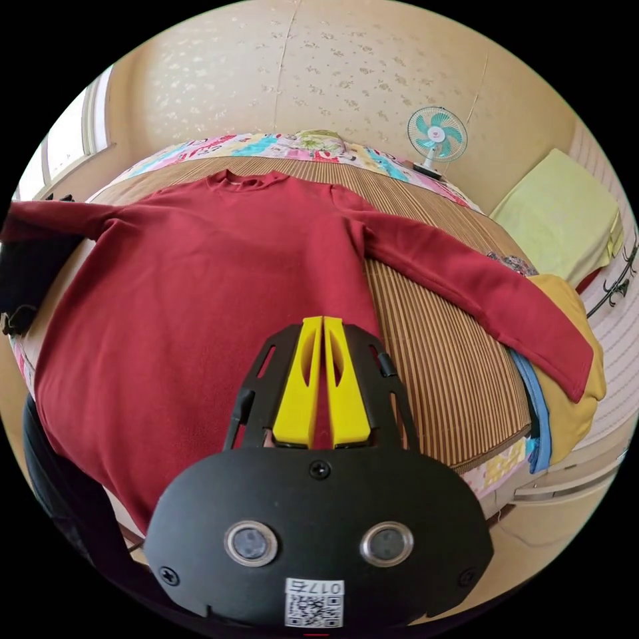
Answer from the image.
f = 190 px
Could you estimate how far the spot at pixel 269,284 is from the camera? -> About 0.176m
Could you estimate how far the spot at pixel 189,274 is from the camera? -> About 0.168m
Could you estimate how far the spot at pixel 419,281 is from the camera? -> About 0.221m
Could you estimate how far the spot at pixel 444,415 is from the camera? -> About 0.138m
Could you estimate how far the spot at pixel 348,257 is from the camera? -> About 0.185m
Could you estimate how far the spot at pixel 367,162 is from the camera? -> About 0.612m
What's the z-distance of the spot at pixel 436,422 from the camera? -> About 0.134m
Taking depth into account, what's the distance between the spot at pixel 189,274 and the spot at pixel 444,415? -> About 0.291m
